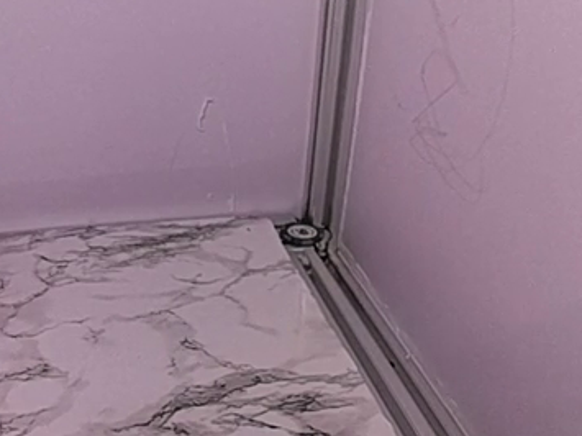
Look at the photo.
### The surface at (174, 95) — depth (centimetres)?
About 46.4 cm

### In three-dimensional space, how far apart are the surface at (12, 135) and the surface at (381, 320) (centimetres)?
About 33.8 cm

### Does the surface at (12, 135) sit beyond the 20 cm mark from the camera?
Yes

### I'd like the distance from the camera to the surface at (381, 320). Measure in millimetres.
About 426 mm

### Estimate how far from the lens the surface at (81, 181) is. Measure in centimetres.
About 47.1 cm

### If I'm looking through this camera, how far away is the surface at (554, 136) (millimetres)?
About 258 mm

